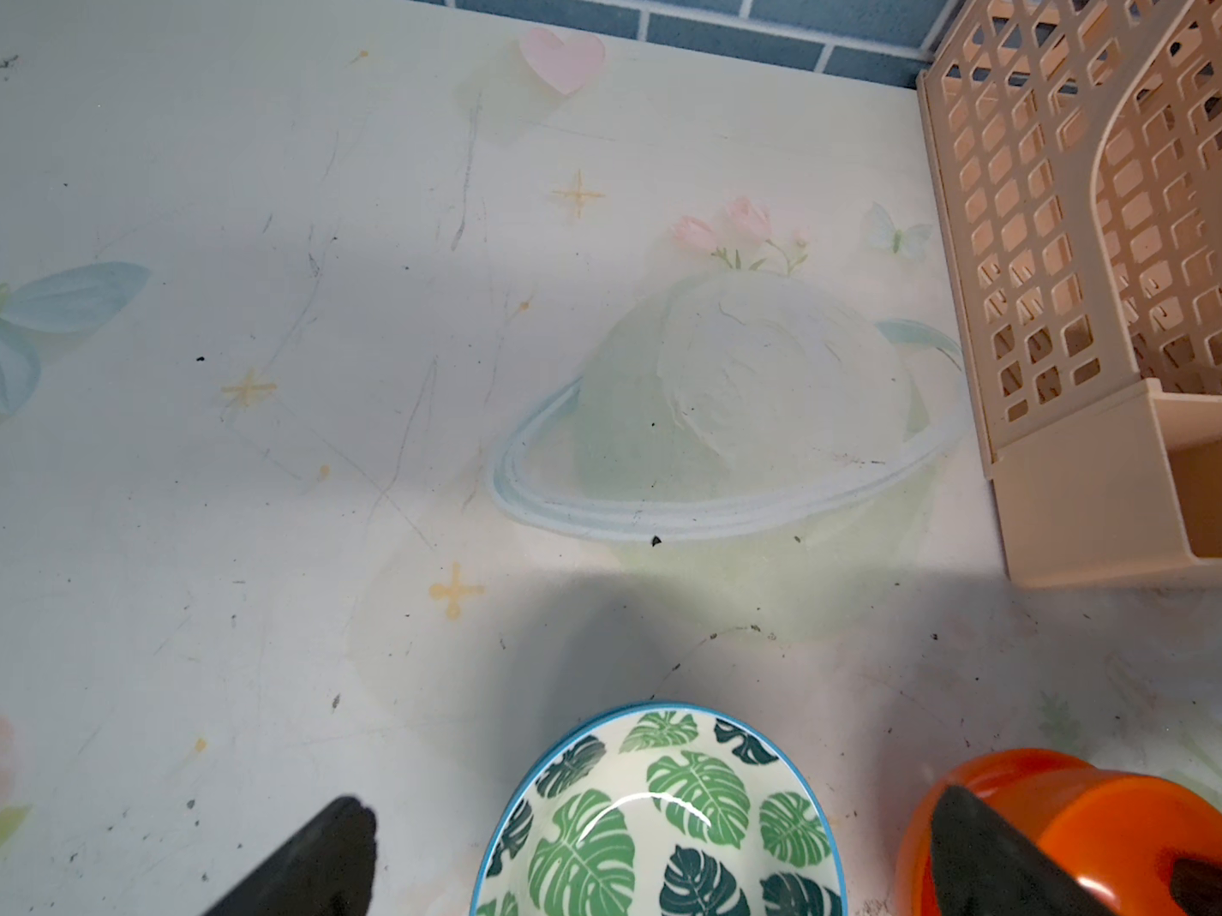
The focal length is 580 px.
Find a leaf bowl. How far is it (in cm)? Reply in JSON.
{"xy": [664, 838], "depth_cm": 22.8}
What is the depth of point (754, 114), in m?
0.367
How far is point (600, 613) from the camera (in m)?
0.268
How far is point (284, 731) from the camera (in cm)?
23.8
